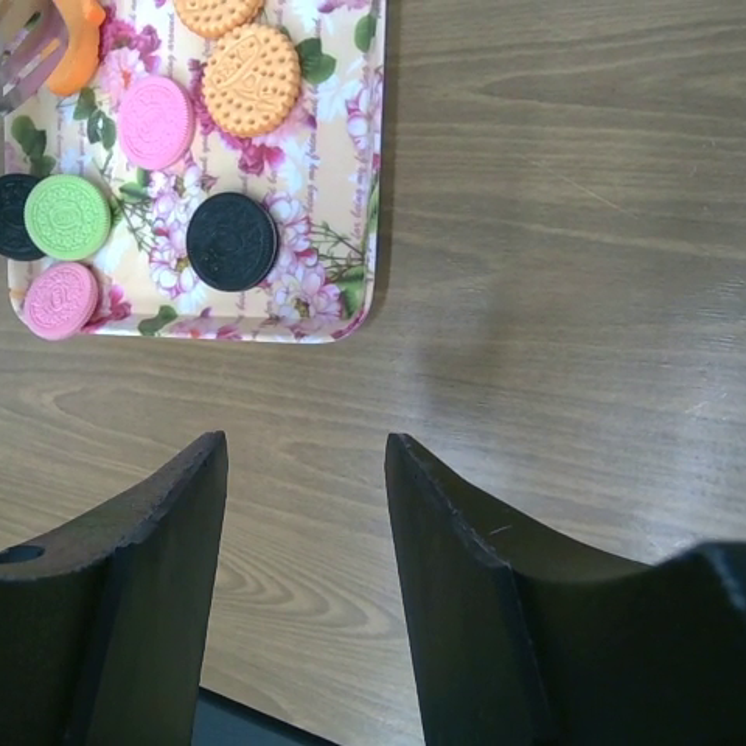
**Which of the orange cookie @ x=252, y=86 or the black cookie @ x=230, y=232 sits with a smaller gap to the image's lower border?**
the black cookie

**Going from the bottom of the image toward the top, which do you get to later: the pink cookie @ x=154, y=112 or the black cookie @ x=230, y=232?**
the pink cookie

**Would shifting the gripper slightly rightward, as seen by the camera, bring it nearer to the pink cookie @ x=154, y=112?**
no

